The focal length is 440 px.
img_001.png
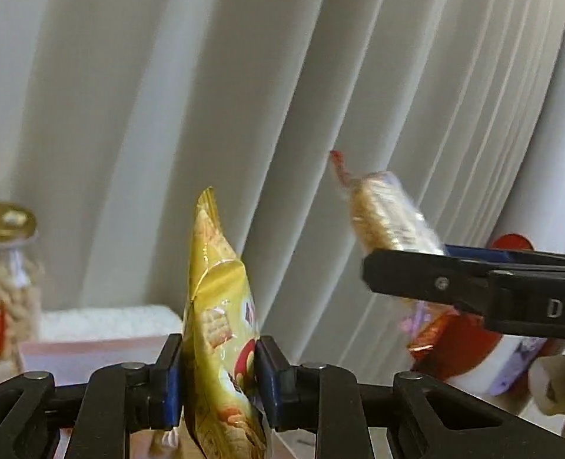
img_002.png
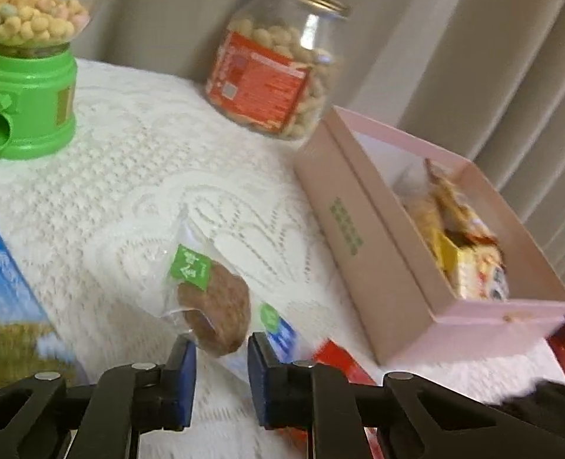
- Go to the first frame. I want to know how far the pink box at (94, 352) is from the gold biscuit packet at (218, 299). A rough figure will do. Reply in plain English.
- Somewhere around 13 in.
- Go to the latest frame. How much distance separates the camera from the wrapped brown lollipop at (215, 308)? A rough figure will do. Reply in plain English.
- 6 in, roughly.
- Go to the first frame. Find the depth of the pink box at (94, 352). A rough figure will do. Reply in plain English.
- About 16 in from the camera.
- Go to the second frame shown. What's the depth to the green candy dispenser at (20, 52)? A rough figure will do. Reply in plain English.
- Maybe 8 in.
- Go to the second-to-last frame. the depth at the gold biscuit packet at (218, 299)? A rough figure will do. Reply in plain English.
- Depth: 5 in.
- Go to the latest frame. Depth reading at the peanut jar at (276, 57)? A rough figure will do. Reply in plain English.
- Roughly 15 in from the viewpoint.
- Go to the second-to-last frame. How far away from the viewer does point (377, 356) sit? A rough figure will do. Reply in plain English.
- 43 in or so.
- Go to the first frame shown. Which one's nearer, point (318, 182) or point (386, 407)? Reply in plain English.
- That would be point (386, 407).
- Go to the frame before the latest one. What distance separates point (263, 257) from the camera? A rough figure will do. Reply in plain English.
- Roughly 24 in.
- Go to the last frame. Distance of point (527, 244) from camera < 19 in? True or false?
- true
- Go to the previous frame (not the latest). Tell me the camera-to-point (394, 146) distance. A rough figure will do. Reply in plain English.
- I'd say 27 in.
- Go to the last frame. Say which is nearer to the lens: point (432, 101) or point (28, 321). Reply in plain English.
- Looks like point (28, 321).
